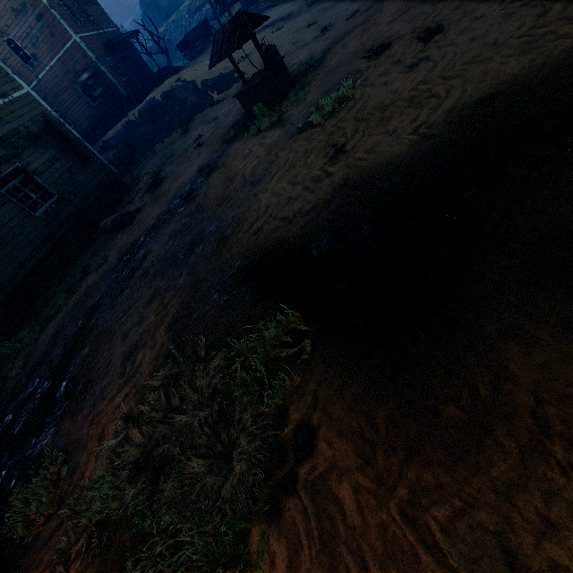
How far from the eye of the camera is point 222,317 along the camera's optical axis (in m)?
3.66

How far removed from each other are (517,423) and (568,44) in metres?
4.41

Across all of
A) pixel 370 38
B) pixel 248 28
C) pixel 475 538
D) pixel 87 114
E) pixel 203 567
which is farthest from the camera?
pixel 87 114

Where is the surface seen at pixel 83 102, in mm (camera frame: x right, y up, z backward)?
(-15782, 14319, -22297)

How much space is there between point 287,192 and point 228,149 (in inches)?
213

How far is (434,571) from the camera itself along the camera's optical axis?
56.9 inches

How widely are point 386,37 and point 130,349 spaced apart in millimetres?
9028

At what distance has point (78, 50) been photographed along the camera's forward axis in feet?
66.0

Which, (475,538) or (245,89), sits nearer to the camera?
(475,538)

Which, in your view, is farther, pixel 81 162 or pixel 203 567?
pixel 81 162

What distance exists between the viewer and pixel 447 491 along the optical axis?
1.58m

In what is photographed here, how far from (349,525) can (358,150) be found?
4499 mm

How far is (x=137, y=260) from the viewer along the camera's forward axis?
284 inches

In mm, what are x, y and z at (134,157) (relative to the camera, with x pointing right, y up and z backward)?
(-9940, 8474, -18766)

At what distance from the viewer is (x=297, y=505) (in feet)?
6.43

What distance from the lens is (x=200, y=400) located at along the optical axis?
2670mm

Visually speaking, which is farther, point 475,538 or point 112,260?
point 112,260

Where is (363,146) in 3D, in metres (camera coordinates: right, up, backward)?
(1.18, 2.15, -4.41)

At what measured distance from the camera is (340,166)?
4387 mm

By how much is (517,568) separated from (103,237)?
43.2 feet

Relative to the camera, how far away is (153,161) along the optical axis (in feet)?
54.6

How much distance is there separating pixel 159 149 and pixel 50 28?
39.5ft

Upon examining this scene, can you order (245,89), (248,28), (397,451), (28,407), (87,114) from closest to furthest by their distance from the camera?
(397,451) < (28,407) < (248,28) < (245,89) < (87,114)
